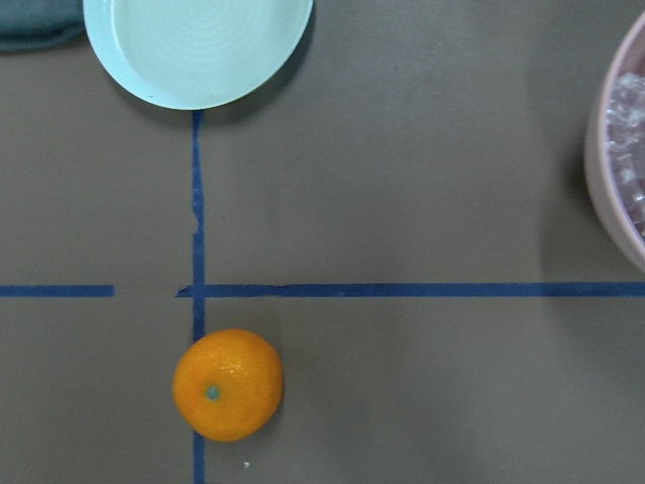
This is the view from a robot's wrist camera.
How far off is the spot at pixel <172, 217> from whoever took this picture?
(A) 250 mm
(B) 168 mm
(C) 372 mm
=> C
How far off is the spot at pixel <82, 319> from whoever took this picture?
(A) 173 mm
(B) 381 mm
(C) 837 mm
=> B
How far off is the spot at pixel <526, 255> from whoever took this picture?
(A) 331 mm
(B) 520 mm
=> A
